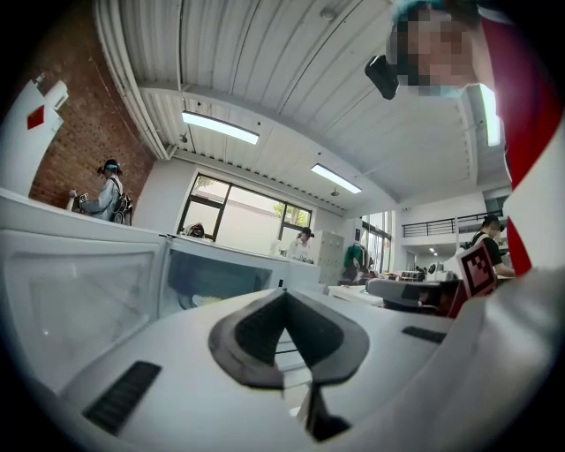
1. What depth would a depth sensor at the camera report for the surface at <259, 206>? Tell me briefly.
Close to 3.69 metres.
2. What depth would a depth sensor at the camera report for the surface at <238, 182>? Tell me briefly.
Close to 3.38 metres.
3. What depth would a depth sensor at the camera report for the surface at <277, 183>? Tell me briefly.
Close to 3.62 metres.
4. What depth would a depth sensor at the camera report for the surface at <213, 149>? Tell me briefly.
Close to 2.64 metres.
